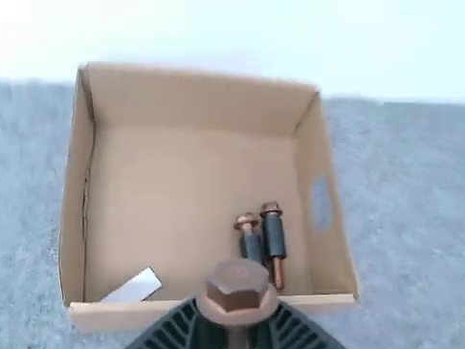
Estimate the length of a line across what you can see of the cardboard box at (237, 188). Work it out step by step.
Physical size ≈ 20.1 cm
Opposite edges: (63, 199), (334, 183)
Size in pixels = √((334 - 63)² + (199 - 183)²) = 271 px
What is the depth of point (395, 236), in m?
0.417
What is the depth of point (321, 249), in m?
0.359
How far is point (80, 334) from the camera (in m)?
0.310
